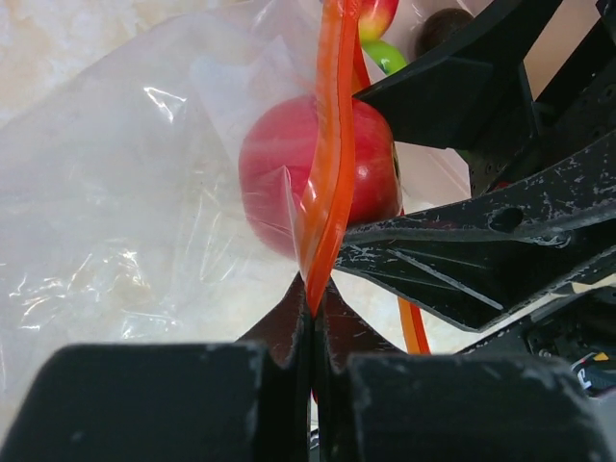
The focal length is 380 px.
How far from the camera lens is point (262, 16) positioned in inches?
14.35

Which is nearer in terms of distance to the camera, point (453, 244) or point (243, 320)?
point (453, 244)

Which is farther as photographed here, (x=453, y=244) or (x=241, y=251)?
(x=241, y=251)

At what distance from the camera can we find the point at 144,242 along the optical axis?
353 mm

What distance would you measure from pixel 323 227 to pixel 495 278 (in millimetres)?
70

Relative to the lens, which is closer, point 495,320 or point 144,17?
point 495,320

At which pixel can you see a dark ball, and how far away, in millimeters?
(443, 24), 379 millimeters

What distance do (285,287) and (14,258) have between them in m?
0.243

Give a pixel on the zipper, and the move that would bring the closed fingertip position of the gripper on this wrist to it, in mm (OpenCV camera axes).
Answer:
(330, 144), offset (5, -48, -23)

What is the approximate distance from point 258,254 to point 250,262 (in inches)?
0.43

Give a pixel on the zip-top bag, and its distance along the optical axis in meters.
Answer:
[115, 221], 0.346 meters

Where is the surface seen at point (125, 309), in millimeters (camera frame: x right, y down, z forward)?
(-175, 73, 349)

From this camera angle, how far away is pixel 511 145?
0.528 ft

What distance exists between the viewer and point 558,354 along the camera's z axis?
474mm

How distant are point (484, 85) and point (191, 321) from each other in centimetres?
31.7

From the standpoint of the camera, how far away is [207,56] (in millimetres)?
363

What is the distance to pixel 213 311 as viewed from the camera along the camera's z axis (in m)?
0.370

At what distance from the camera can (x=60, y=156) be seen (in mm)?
333

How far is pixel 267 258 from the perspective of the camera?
1.260 ft

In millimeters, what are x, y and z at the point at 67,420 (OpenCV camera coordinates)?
(-20, 15, 30)
